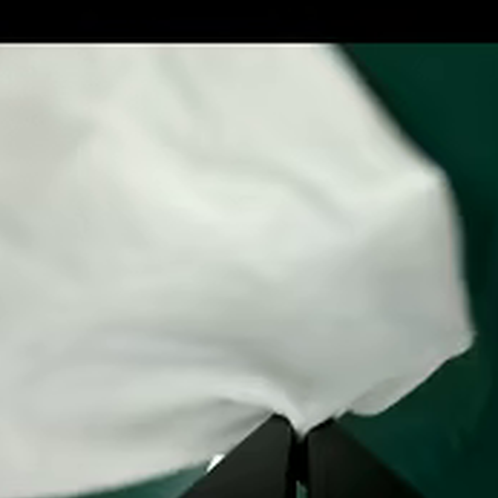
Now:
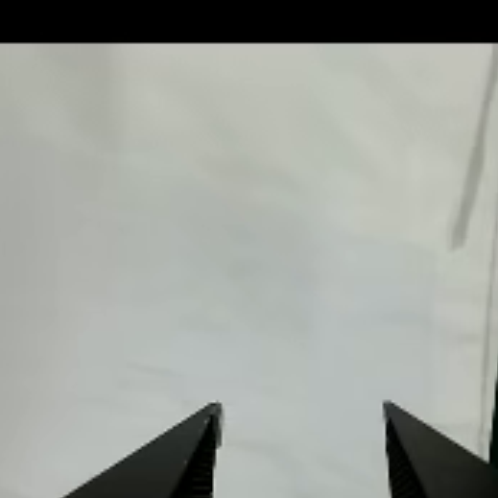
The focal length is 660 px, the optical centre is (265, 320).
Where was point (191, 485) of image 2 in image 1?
on the gripper
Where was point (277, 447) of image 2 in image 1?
out of view
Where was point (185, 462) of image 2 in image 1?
on the gripper
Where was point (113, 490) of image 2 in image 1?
on the gripper
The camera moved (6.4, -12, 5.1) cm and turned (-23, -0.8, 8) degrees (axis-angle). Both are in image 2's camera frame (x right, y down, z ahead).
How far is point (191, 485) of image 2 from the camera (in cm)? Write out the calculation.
Match in image 1: it moves with the camera, so can't triangulate
Depth ≈ 14.0 cm
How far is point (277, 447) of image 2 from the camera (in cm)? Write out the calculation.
Match in image 1: out of view, so can't triangulate
Depth ≈ 33.1 cm
